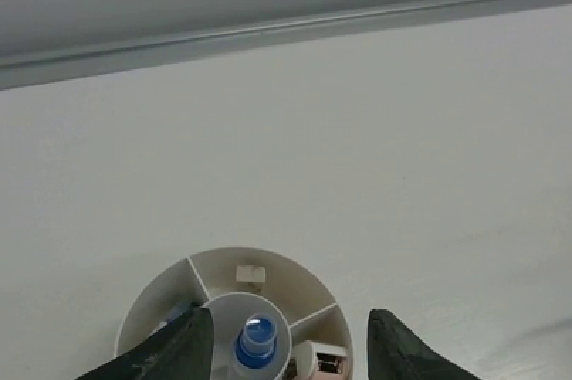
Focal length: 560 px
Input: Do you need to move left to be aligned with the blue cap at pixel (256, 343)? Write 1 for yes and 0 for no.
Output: 1
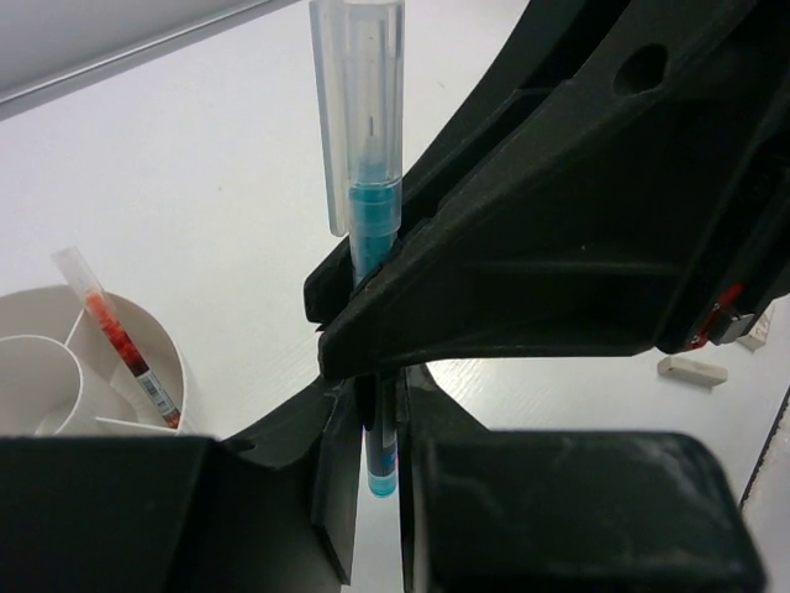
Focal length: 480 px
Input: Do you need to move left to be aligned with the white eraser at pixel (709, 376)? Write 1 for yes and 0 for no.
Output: 0
